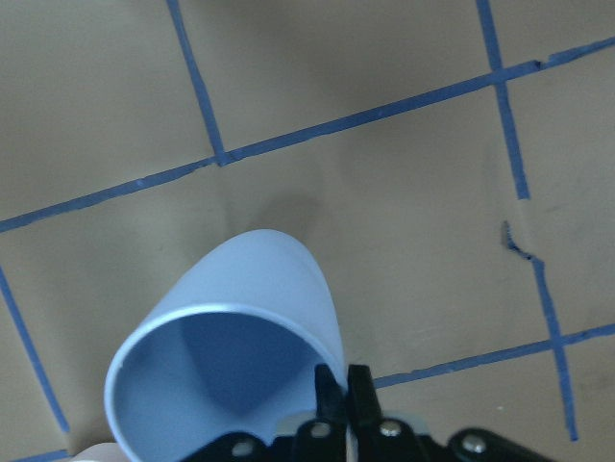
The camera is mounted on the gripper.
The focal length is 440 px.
**Question:** Estimate, in the real 3D scene, the distance from the surface at (96, 45) to the surface at (473, 420).
**Answer:** 0.477 metres

**Question:** Estimate, in the real 3D scene, the distance from the surface at (75, 106) to the surface at (480, 194).
**Answer:** 0.362 metres

**Question:** Estimate, in the real 3D scene, the distance from the surface at (144, 237) to the surface at (19, 58).
**Answer:** 0.189 metres

**Question:** Camera-to-surface at (75, 106) range?
**Answer:** 0.391 metres

